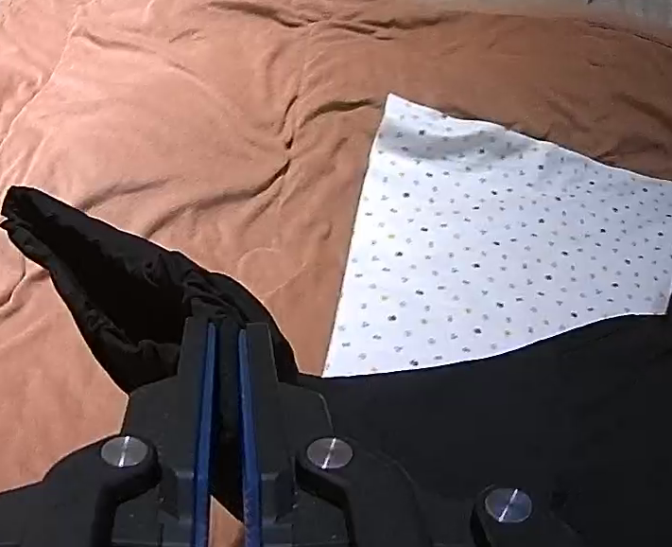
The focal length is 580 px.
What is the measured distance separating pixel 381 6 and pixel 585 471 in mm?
594

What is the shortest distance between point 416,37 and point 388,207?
247mm

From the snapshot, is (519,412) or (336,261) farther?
(336,261)

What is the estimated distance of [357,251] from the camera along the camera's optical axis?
0.572 metres

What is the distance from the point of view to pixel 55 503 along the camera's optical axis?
63 millimetres

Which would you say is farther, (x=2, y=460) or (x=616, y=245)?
(x=616, y=245)

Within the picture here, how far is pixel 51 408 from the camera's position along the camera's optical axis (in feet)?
1.364

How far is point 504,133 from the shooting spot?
0.658 metres

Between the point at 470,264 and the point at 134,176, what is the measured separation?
1.121 ft

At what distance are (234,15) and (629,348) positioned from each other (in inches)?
22.94

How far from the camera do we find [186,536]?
2.57 inches

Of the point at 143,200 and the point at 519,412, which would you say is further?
the point at 143,200

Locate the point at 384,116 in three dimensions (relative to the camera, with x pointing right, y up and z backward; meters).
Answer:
(0.057, 0.173, -0.636)

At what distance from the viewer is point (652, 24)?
0.693 m

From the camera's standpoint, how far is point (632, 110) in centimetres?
68.6

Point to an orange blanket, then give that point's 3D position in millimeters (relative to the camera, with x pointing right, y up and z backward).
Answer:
(54, 137), at (-284, 134, -527)

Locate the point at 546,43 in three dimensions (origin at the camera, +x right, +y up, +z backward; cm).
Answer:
(29.0, 28.7, -68.8)

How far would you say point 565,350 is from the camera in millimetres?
498
